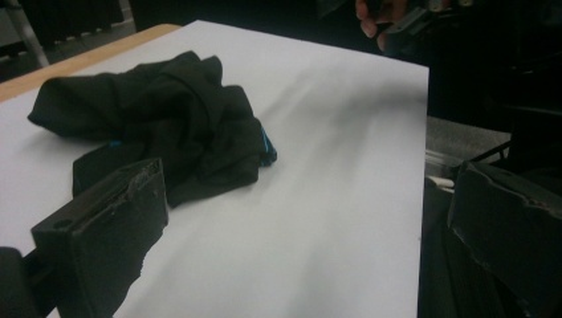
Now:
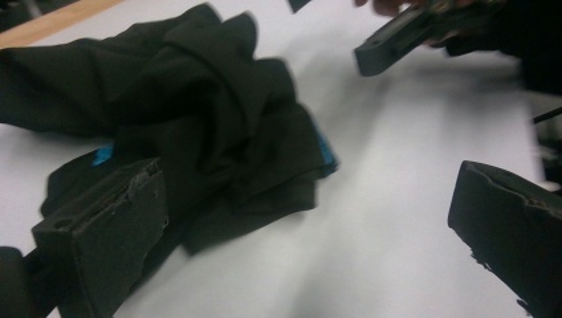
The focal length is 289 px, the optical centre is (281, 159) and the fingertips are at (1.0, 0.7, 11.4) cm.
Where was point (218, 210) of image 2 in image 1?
[190, 181]
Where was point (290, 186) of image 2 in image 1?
[241, 165]
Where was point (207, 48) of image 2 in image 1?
[187, 76]
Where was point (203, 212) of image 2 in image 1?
[180, 181]
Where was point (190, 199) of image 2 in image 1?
[171, 166]
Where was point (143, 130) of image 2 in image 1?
[143, 125]
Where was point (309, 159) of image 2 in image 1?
[254, 147]
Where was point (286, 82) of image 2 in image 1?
[243, 100]
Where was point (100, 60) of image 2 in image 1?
[116, 83]
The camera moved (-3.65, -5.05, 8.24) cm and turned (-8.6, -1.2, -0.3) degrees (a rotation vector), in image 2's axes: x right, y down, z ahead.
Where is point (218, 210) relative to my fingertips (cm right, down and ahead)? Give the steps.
In image 1: (190, 181)
Lens distortion: small
Corrected for the turn = (190, 181) rotated by (8.6, 1.2, 0.3) degrees = (197, 137)
Parallax in y = 137 − 210 = -73 px
Pixels from centre = 137 − 159 = -22 px
Depth = (focal length × move down − pixels from centre × move ahead) / parallax = (289 × (-5.05) − (-22) × 8.24) / (-73) = (-1459.45 − (-181.28)) / (-73) = -1278.17 / (-73) = 17.5 cm
Right of the camera = (x − centre x) × depth / focal length = (218 − 281) × 17.5 / 289 = -3.8 cm
Down from the camera = (y − centre y) × depth / focal length = (210 − 159) × 17.5 / 289 = 3.1 cm
From the fingertips = (right, down, depth) − fingertips = (-3.8, 3.1, 17.5) − (1.0, 0.7, 11.4) = (-4.8, 2.4, 6.1) cm
Would the fingertips close on that exact spot? no
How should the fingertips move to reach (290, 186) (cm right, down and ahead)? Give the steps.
In image 1: (241, 165)
Lens distortion: small
Corrected for the turn = (241, 165) rotated by (8.6, 1.2, 0.3) degrees = (247, 121)
Parallax in y = 121 − 186 = -65 px
Pixels from centre = 121 − 159 = -38 px
Depth = (focal length × move down − pixels from centre × move ahead) / parallax = (289 × (-5.05) − (-38) × 8.24) / (-65) = (-1459.45 − (-313.12)) / (-65) = -1146.33 / (-65) = 17.6 cm
Right of the camera = (x − centre x) × depth / focal length = (290 − 281) × 17.6 / 289 = 0.5 cm
Down from the camera = (y − centre y) × depth / focal length = (186 − 159) × 17.6 / 289 = 1.6 cm
From the fingertips = (right, down, depth) − fingertips = (0.5, 1.6, 17.6) − (1.0, 0.7, 11.4) = (-0.5, 0.9, 6.2) cm
Would the fingertips close on that exact spot? no
